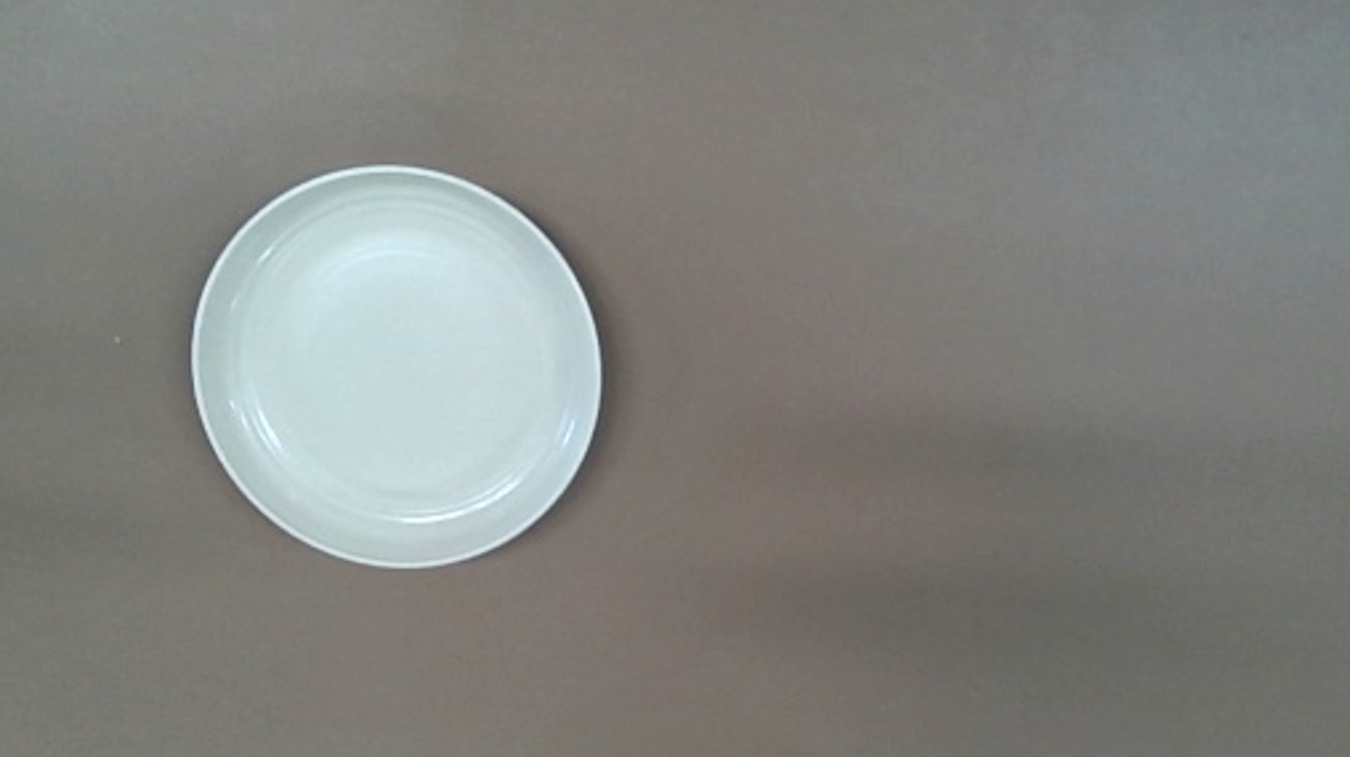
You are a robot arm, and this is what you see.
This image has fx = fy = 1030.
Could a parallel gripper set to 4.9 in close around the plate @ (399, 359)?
nope
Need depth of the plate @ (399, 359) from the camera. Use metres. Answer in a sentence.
Seen from the camera, the plate @ (399, 359) lies at a depth of 0.520 m.
